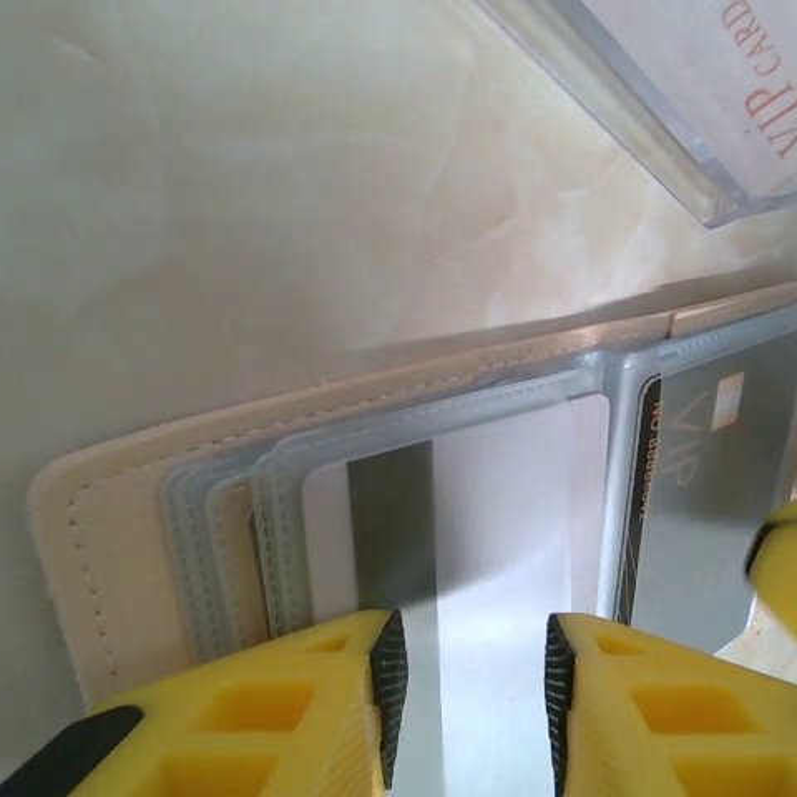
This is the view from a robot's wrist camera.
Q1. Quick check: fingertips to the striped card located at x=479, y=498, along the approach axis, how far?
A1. 1.6 centimeters.

